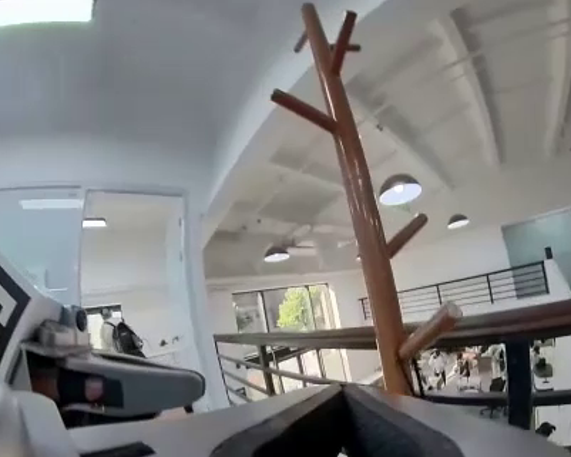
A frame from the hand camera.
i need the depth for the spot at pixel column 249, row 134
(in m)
1.725 m

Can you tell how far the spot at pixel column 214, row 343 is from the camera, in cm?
211.1 cm

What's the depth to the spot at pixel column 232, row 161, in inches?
77.7 in

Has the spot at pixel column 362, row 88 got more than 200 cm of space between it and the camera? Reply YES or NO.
YES

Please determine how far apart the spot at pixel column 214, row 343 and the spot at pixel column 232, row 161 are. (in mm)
1799 mm

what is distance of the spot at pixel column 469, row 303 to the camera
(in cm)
512.8 cm

